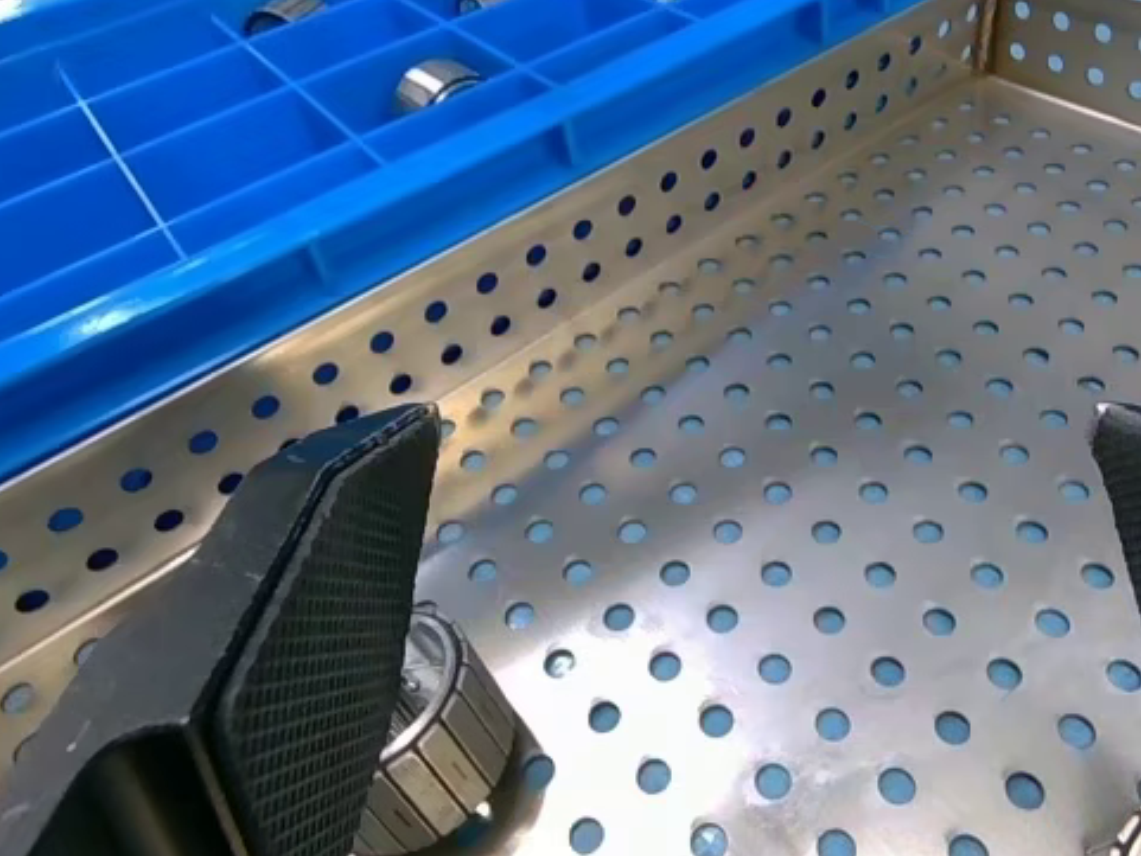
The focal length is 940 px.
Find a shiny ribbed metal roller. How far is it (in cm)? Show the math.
Location: (447, 750)
Opposite edges: (421, 848), (471, 648)
Size in pixels = sqrt((471 - 421)^2 + (848 - 648)^2) = 206 px
True size ≈ 3.3 cm
Distance = focal length * true size / size in pixels = 940 * 3.3 / 206 = 15.1 cm
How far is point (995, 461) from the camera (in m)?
0.210
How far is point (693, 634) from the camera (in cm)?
18.9
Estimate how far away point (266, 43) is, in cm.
35.0
